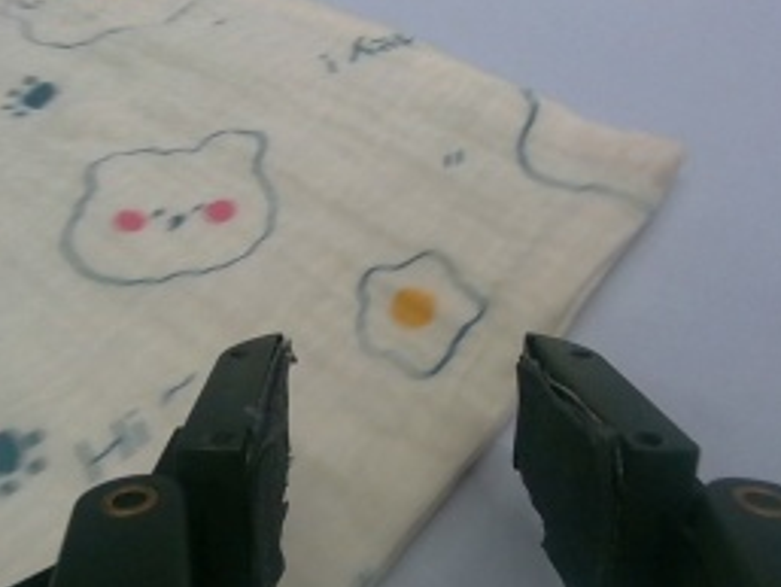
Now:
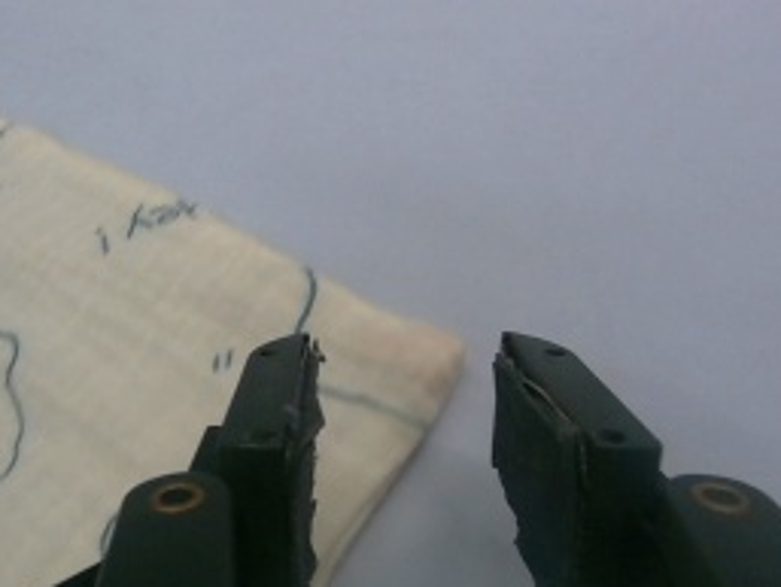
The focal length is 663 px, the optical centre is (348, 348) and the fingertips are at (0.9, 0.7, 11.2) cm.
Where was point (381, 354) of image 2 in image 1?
[607, 152]
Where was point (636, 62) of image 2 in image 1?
out of view
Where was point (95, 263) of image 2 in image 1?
[325, 80]
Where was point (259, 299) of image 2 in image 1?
[484, 111]
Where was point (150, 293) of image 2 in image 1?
[380, 104]
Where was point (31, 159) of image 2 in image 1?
[250, 0]
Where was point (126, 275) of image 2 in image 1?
[355, 89]
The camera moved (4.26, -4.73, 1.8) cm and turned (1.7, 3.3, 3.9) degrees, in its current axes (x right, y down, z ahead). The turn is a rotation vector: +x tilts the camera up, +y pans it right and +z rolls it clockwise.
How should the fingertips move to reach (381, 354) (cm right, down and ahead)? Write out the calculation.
Match in image 1: (607, 152)
Lens distortion: small
With the camera's turn undone = (607, 152) rotated by (-1.7, -3.3, -3.9) degrees = (549, 161)
Parallax in y = 161 − 354 = -193 px
Pixels from centre = 161 − 348 = -187 px
Depth = (focal length × move down − pixels from centre × move ahead) ÷ parallax = (663 × (-4.73) − (-187) × 1.8) ÷ (-193) = (-3135.99 − (-336.6)) ÷ (-193) = -2799.39 ÷ (-193) = 14.5 cm
Right of the camera = (x − centre x) × depth ÷ focal length = (381 − 348) × 14.5 ÷ 663 = 0.7 cm
Down from the camera = (y − centre y) × depth ÷ focal length = (354 − 348) × 14.5 ÷ 663 = 0.1 cm
From the fingertips = (right, down, depth) − fingertips = (0.7, 0.1, 14.5) − (0.9, 0.7, 11.2) = (-0.2, -0.6, 3.3) cm
If I closed now, would that point be between the fingertips? no
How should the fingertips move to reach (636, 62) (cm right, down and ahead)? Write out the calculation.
Match in image 1: out of view, so can't triangulate
Depth by eye ≈ 19.0 cm
Right of the camera = (x − centre x) × depth ÷ focal length = (636 − 348) × 19.0 ÷ 663 = 8.3 cm
Down from the camera = (y − centre y) × depth ÷ focal length = (62 − 348) × 19.0 ÷ 663 = -8.2 cm
From the fingertips = (right, down, depth) − fingertips = (8.3, -8.2, 19.0) − (0.9, 0.7, 11.2) = (7.4, -8.9, 7.8) cm
If I closed now, would that point be between the fingertips? no
